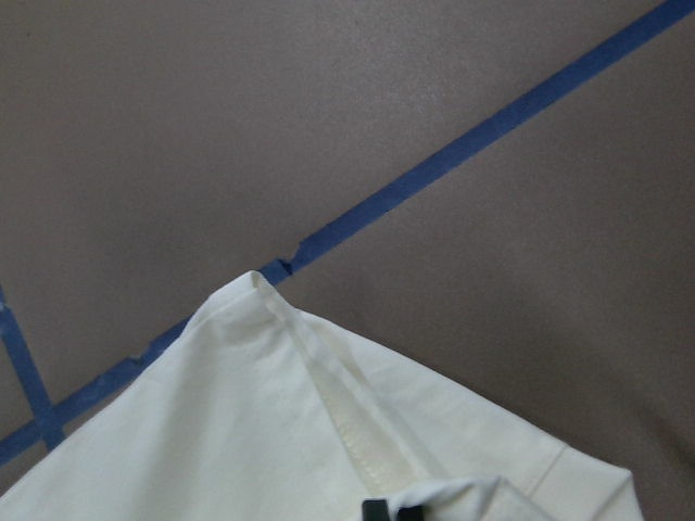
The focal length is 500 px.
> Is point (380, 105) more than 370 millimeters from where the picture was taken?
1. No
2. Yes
1.
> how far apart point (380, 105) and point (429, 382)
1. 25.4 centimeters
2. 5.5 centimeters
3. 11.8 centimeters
3.
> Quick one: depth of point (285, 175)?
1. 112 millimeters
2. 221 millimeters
2.
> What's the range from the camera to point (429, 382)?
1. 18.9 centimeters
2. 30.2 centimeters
1.
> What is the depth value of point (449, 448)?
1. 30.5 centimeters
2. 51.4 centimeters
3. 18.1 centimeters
3.
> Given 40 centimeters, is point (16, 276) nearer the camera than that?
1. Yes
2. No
1.
